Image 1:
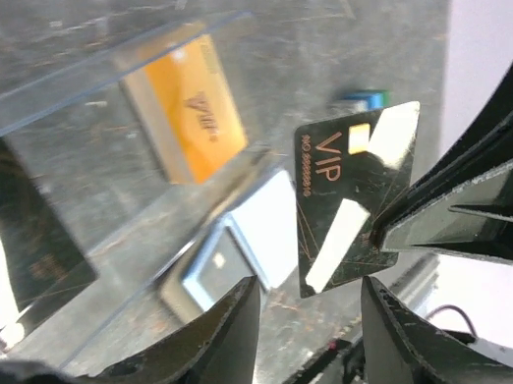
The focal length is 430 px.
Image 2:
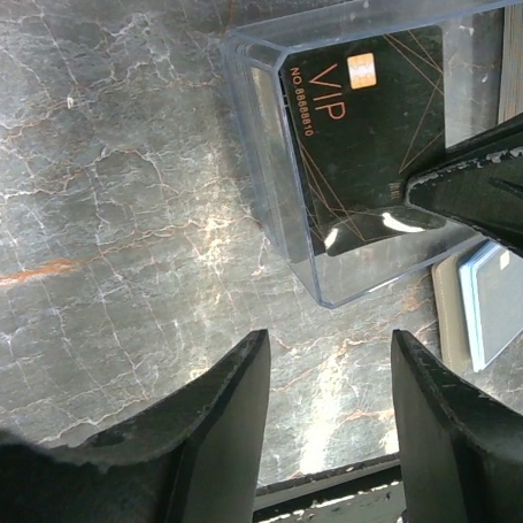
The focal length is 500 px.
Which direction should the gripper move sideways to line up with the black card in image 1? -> right
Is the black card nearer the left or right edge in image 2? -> right
